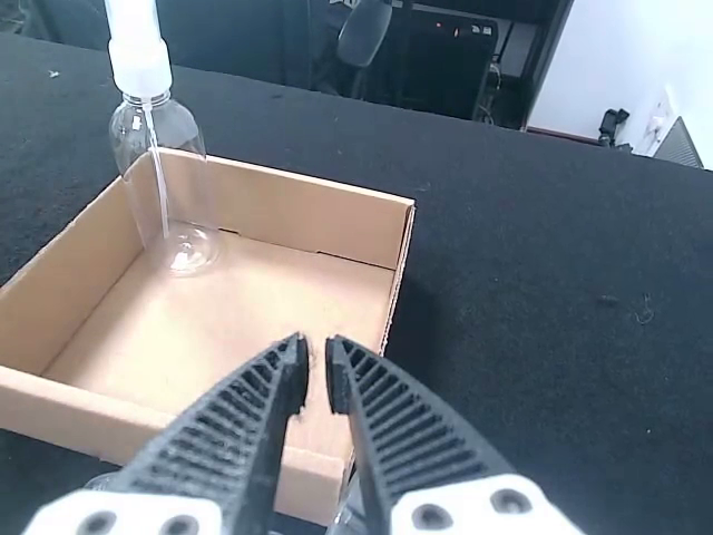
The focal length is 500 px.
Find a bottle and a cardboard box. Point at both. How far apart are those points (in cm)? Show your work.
Bottle: at (149, 123), depth: about 22.1 cm
Cardboard box: at (113, 342), depth: about 25.0 cm
Offset across the image: about 10.5 cm
Depth offset = 25.0 - 22.1 = 2.9 cm
Distance = sqrt(offset across the image^2 + depth offset^2) = sqrt(10.5^2 + 2.9^2) = 10.9 cm
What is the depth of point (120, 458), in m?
0.206
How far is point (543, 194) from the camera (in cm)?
35.0
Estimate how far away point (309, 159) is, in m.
0.362
